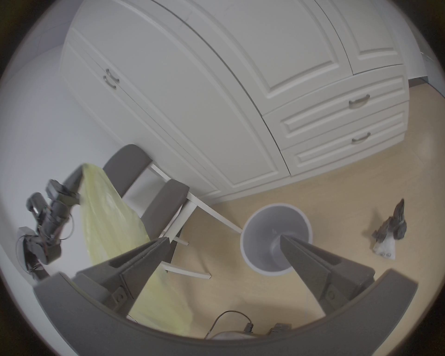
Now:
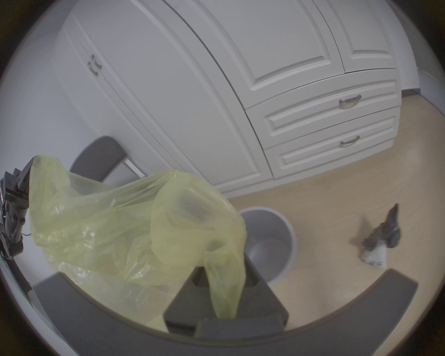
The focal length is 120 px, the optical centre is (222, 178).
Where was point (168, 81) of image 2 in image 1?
[189, 94]
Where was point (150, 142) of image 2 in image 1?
[175, 148]
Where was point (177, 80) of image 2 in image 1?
[197, 92]
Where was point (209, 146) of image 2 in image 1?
[231, 150]
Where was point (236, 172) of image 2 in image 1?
[256, 171]
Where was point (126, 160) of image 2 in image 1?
[152, 166]
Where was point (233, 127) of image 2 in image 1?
[252, 132]
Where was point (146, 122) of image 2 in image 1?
[170, 130]
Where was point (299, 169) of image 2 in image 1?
[314, 166]
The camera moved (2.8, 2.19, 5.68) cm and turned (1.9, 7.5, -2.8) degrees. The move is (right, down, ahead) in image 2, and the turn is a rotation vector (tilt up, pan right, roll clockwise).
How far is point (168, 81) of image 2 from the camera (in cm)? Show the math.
Match in image 1: (189, 94)
Lens distortion: too large to triangulate
Depth by eye ≈ 32.3 cm
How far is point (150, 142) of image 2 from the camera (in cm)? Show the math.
Match in image 1: (175, 148)
Lens distortion: too large to triangulate
Depth by eye ≈ 51.6 cm
